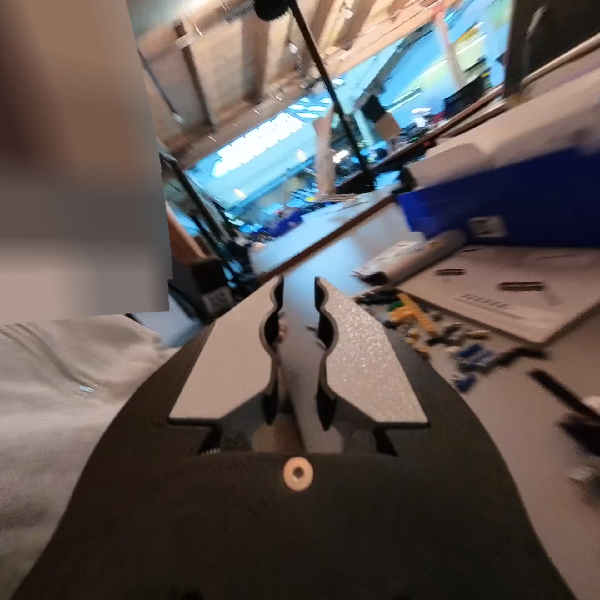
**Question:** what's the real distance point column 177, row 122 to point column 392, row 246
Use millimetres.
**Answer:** 5949 millimetres.

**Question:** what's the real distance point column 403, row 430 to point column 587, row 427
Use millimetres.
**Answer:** 134 millimetres.

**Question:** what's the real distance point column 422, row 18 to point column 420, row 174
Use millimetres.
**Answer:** 7445 millimetres.

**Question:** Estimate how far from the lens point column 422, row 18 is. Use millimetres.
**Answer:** 4984 millimetres.

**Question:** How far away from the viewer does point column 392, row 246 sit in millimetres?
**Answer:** 547 millimetres.

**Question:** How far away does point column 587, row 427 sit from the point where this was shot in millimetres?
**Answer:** 123 millimetres.

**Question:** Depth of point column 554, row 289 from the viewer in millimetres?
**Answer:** 220 millimetres.

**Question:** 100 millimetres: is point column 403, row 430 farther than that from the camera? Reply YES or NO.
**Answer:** NO.

